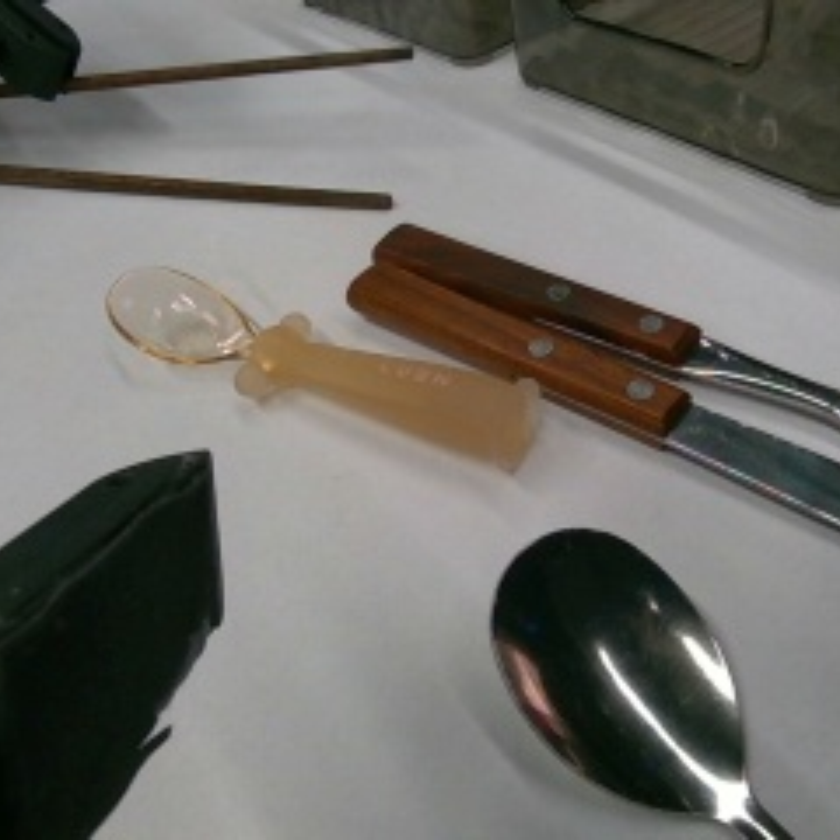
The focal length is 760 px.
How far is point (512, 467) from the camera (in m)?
0.17
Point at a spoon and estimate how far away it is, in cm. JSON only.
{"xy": [614, 670], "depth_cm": 12.3}
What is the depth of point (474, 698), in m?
0.14
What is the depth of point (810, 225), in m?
0.21
